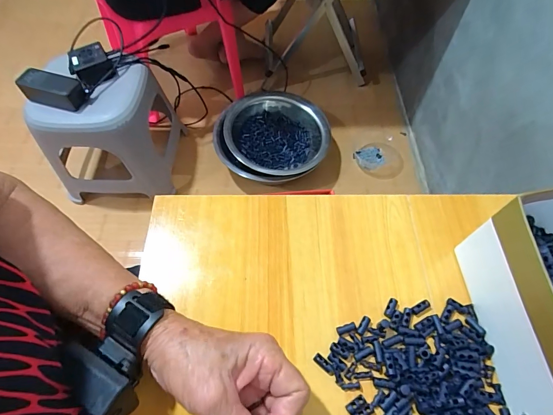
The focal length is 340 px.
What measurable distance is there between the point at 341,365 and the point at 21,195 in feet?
1.050

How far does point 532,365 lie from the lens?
284mm

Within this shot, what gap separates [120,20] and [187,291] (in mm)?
839

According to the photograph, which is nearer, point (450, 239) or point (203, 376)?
point (203, 376)

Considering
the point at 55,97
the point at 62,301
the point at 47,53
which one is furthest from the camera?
the point at 47,53

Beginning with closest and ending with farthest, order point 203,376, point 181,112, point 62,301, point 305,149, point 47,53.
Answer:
1. point 203,376
2. point 62,301
3. point 305,149
4. point 181,112
5. point 47,53

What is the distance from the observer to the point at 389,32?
1377 mm

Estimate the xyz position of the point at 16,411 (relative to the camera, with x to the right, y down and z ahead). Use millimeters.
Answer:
(-152, 119, 196)

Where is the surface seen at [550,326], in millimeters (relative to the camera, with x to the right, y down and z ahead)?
(222, 96, 278)

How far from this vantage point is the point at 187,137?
3.649ft

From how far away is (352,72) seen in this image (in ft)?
4.056

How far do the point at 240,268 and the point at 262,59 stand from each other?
1016 mm

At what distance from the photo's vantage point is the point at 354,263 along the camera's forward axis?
36.3 centimetres

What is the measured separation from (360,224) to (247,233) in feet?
0.417

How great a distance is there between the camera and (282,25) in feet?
4.295

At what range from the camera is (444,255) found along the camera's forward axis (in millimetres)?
363

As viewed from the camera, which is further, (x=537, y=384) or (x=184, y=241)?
(x=184, y=241)

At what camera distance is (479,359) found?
309 millimetres

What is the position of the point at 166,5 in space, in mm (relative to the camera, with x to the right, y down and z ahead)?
(-272, -501, 836)

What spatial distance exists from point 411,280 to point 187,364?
0.232 m

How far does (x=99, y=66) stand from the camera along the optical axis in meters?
0.777

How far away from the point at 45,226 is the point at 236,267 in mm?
177
